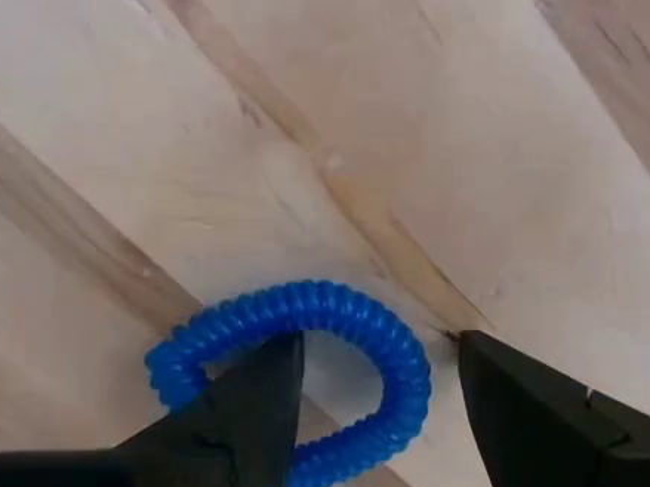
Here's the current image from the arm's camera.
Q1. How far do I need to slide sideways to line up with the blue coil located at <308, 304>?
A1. 0.7 inches left

